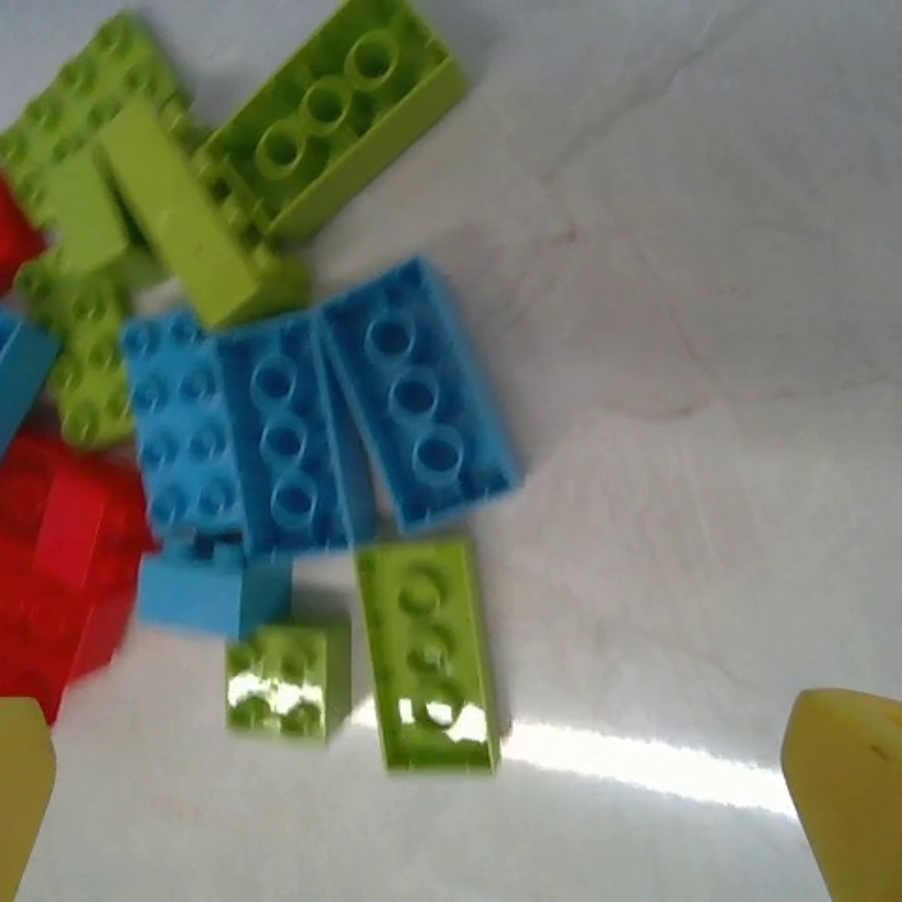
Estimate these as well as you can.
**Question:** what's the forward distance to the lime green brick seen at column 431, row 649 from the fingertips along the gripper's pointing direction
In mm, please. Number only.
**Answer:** 91

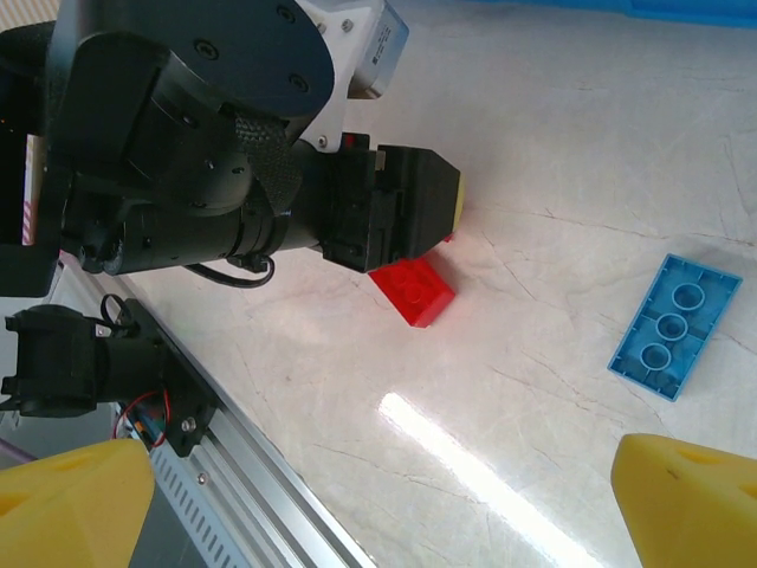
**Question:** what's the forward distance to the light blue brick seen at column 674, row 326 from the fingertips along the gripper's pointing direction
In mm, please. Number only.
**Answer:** 121

